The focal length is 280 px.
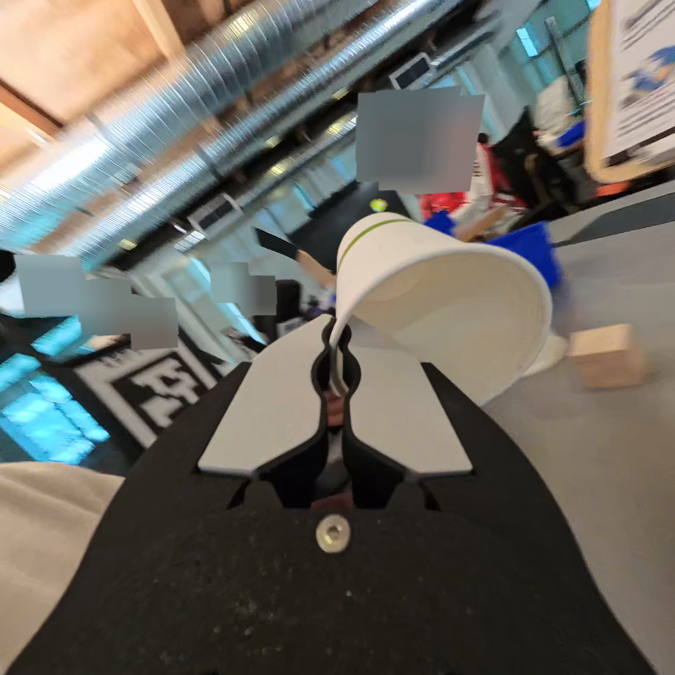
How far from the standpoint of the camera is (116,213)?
2922 millimetres

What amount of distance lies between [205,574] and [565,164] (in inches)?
150.21

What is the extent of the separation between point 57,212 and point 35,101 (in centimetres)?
80.6

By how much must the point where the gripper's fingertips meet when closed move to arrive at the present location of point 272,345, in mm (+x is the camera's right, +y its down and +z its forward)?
(-23, 12, -40)

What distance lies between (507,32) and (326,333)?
284.49 inches

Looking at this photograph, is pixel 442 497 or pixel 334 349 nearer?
pixel 442 497

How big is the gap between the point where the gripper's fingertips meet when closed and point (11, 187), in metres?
3.340

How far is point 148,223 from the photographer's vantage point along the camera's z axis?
3202 millimetres

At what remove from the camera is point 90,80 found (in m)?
2.321

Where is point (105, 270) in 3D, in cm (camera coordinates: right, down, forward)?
(-338.0, -97.0, 412.2)

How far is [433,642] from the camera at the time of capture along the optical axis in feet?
0.126

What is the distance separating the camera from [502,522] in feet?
0.179

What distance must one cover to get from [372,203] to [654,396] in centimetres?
435.1

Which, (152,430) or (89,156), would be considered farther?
(89,156)

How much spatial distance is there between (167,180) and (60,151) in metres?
0.899

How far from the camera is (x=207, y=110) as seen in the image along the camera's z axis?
8.072ft

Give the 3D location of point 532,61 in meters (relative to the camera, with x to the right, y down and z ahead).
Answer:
(3.414, -4.845, 4.969)

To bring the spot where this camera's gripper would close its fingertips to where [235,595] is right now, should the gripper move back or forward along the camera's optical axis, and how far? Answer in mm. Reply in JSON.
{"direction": "back", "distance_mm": 101}

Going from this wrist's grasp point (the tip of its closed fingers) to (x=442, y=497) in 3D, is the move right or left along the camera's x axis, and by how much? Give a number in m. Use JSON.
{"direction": "right", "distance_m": 0.022}

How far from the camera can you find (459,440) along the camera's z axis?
0.229 feet

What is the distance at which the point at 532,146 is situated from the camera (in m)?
1.292

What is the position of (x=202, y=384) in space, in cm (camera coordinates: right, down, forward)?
(-31.3, 10.8, 65.8)

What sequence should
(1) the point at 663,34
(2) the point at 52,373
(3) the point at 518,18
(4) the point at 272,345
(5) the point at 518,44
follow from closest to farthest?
(4) the point at 272,345, (1) the point at 663,34, (2) the point at 52,373, (3) the point at 518,18, (5) the point at 518,44

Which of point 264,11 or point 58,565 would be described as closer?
point 58,565

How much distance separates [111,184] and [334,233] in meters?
2.526

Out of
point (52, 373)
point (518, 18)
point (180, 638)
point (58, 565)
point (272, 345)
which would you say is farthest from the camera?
point (518, 18)

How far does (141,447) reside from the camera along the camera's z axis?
1.680 feet
